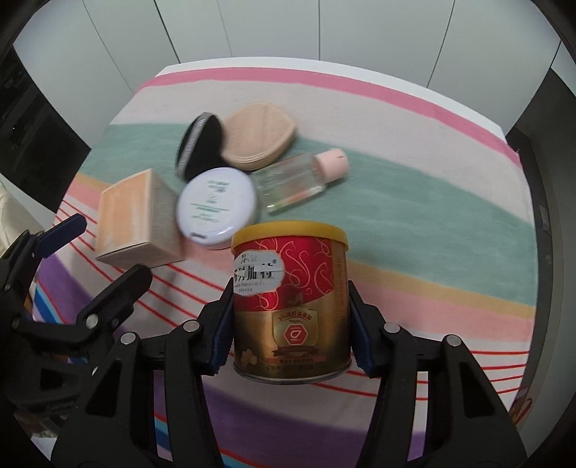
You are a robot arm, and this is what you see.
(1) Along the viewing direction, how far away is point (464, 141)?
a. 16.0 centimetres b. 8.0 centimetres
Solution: a
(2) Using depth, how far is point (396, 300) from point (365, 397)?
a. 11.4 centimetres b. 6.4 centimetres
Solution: b
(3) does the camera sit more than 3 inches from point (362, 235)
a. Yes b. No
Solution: a
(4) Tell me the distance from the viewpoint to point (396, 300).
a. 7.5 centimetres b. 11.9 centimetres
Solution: b
